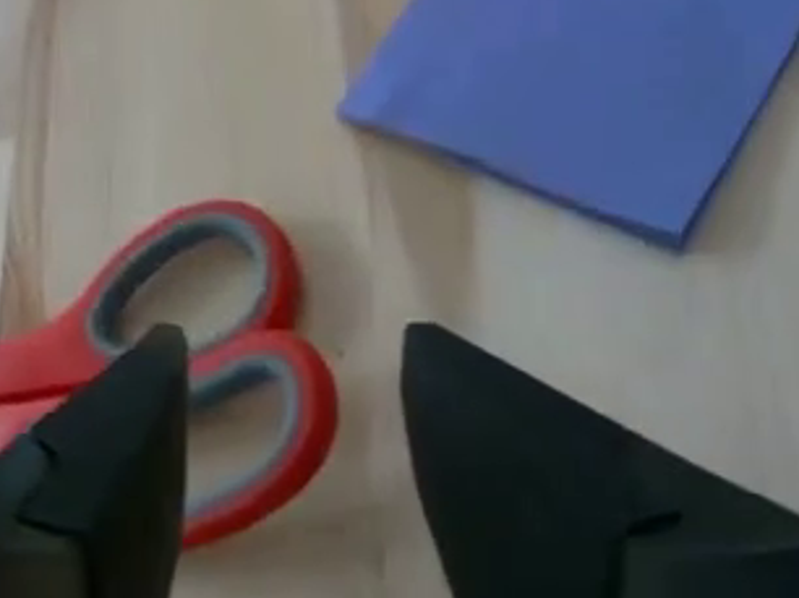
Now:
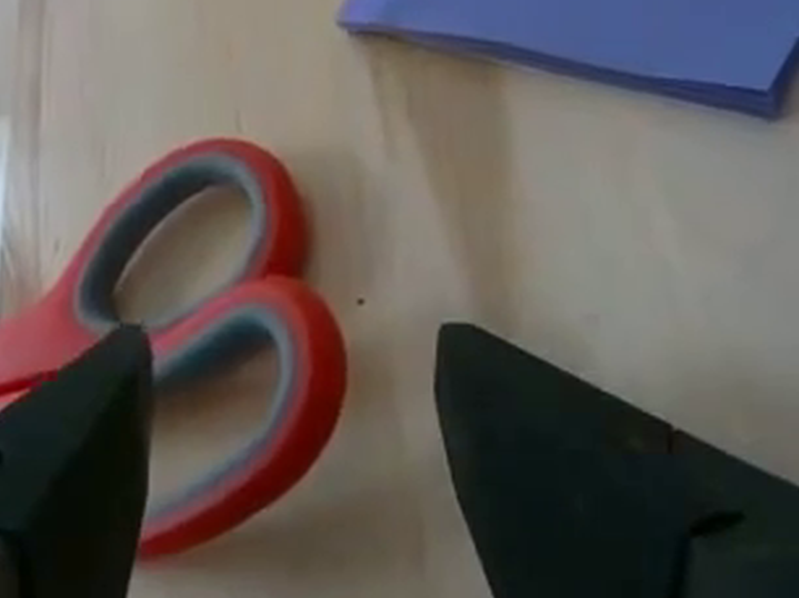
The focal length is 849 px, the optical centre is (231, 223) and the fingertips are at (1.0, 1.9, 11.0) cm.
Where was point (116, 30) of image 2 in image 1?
[125, 74]
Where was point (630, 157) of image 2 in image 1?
[569, 265]
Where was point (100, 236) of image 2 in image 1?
[115, 271]
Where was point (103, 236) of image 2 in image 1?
[117, 272]
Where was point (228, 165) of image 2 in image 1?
[237, 226]
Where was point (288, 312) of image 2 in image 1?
[294, 361]
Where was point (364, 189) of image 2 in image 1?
[350, 258]
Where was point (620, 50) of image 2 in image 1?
[569, 181]
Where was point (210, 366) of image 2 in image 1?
[216, 398]
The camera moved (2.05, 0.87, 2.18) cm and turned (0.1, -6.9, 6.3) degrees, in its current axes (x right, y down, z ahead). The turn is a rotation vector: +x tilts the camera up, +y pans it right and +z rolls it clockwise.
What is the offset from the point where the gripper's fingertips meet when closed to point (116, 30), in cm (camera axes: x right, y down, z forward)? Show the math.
In image 1: (125, 74)
Lens distortion: small
Corrected for the turn = (125, 74) rotated by (-0.1, 6.9, -6.3) degrees = (212, 84)
Disparity in x = 212 − 116 = 96 px
Pixels from centre = 212 − 231 = -19 px
Depth = (focal length × move right − pixels from centre × move ahead) ÷ disparity = (849 × 2.05 − (-19) × 2.18) ÷ 96 = (1740.45 − (-41.42)) ÷ 96 = 1781.87 ÷ 96 = 18.6 cm
Right of the camera = (x − centre x) × depth ÷ focal length = (116 − 231) × 18.6 ÷ 849 = -2.5 cm
Down from the camera = (y − centre y) × depth ÷ focal length = (30 − 223) × 18.6 ÷ 849 = -4.2 cm
Offset = (right, down, depth) − fingertips = (-2.5, -4.2, 18.6) − (1.0, 1.9, 11.0) = (-3.5, -6.1, 7.6) cm
Between the fingers? no
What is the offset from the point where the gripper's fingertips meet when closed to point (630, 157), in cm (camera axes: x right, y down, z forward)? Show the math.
In image 1: (569, 265)
Lens distortion: small
Corrected for the turn = (569, 265) rotated by (-0.1, 6.9, -6.3) degrees = (697, 224)
Disparity in x = 697 − 630 = 67 px
Pixels from centre = 697 − 231 = 466 px
Depth = (focal length × move right − pixels from centre × move ahead) ÷ disparity = (849 × 2.05 − 466 × 2.18) ÷ 67 = (1740.45 − 1015.88) ÷ 67 = 724.57 ÷ 67 = 10.8 cm
Right of the camera = (x − centre x) × depth ÷ focal length = (630 − 231) × 10.8 ÷ 849 = 5.1 cm
Down from the camera = (y − centre y) × depth ÷ focal length = (157 − 223) × 10.8 ÷ 849 = -0.8 cm
Offset = (right, down, depth) − fingertips = (5.1, -0.8, 10.8) − (1.0, 1.9, 11.0) = (4.1, -2.7, -0.2) cm
Between the fingers? no
